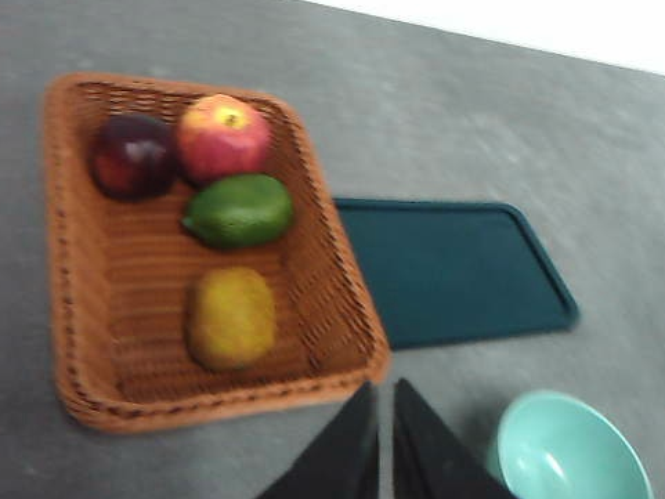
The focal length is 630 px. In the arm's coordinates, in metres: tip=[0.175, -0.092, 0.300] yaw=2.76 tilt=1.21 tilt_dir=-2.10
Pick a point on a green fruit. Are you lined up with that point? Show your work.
Green fruit: pixel (241, 209)
Spot straight below the gripper: below the picture
Offset right in the picture ≈ -0.035 m
Offset up in the picture ≈ 0.286 m
Picture right, in the arm's axes = (cos(yaw), sin(yaw)) = (cos(2.76), sin(2.76)) = (-0.928, 0.372)
Picture up, in the arm's axes = (-sin(yaw), cos(yaw)) = (-0.372, -0.928)
Move = offset right × picture right + offset up × picture up = -0.035 × (-0.928, 0.372) + 0.286 × (-0.372, -0.928) = (-0.074, -0.278) m
Target = tip + move = (0.175, -0.092) + (-0.074, -0.278) = (0.101, -0.370) m
Distance to move = √((-0.074)² + (-0.278)²) = 0.288 m
Lined up (within 0.02 m)? 0.288 ≥ 0.02, so no
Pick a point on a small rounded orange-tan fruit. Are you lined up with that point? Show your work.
Small rounded orange-tan fruit: pixel (228, 318)
Spot straight below the gripper: below the picture
Offset right in the picture ≈ -0.025 m
Offset up in the picture ≈ 0.191 m
Picture right, in the arm's axes = (cos(yaw), sin(yaw)) = (cos(2.76), sin(2.76)) = (-0.928, 0.372)
Picture up, in the arm's axes = (-sin(yaw), cos(yaw)) = (-0.372, -0.928)
Move = offset right × picture right + offset up × picture up = -0.025 × (-0.928, 0.372) + 0.191 × (-0.372, -0.928) = (-0.048, -0.187) m
Target = tip + move = (0.175, -0.092) + (-0.048, -0.187) = (0.127, -0.279) m
Distance to move = √((-0.048)² + (-0.187)²) = 0.193 m
Lined up (within 0.02 m)? 0.193 ≥ 0.02, so no
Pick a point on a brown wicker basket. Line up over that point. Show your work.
Brown wicker basket: pixel (83, 371)
Spot straight below the gripper: below the picture
Offset right in the picture ≈ -0.092 m
Offset up in the picture ≈ 0.131 m
Picture right, in the arm's axes = (cos(yaw), sin(yaw)) = (cos(2.76), sin(2.76)) = (-0.928, 0.372)
Picture up, in the arm's axes = (-sin(yaw), cos(yaw)) = (-0.372, -0.928)
Move = offset right × picture right + offset up × picture up = -0.092 × (-0.928, 0.372) + 0.131 × (-0.372, -0.928) = (0.037, -0.156) m
Target = tip + move = (0.175, -0.092) + (0.037, -0.156) = (0.212, -0.248) m
Distance to move = √(0.037² + (-0.156)²) = 0.160 m
Lined up already (within 0.02 m)? 0.160 ≥ 0.02, so no
